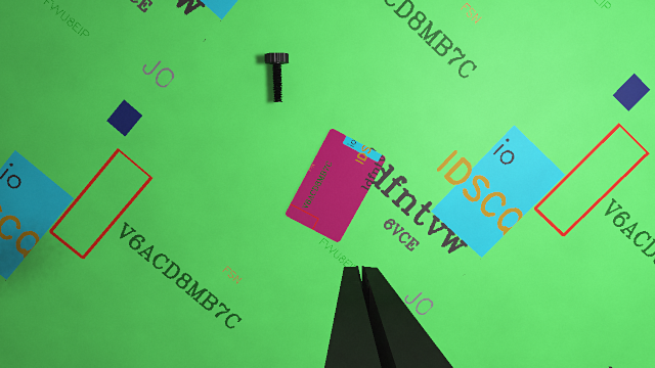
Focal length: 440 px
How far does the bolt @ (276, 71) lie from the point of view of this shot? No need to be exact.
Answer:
Estimated at 351 millimeters.
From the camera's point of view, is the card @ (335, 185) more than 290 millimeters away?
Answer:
yes
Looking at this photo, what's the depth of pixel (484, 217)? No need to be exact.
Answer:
382 millimeters.
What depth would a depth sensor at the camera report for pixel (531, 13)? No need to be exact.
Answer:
It's about 355 millimeters away.
